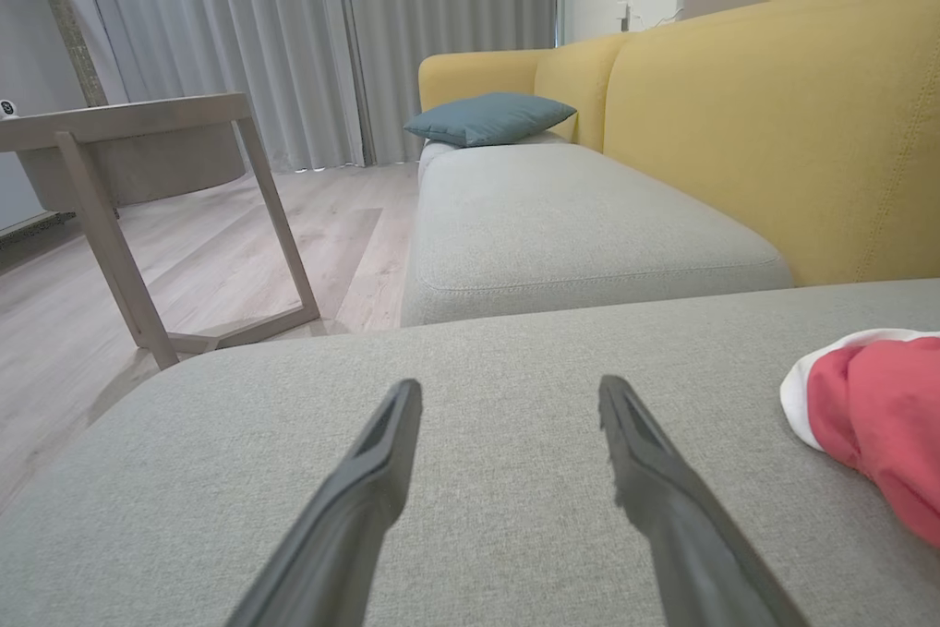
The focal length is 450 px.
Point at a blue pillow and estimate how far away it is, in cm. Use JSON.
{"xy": [493, 118], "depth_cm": 155.2}
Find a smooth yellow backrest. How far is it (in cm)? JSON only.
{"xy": [871, 123], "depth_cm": 54.3}
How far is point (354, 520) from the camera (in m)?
0.069
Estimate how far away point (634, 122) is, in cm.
125.2
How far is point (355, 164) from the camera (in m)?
3.443
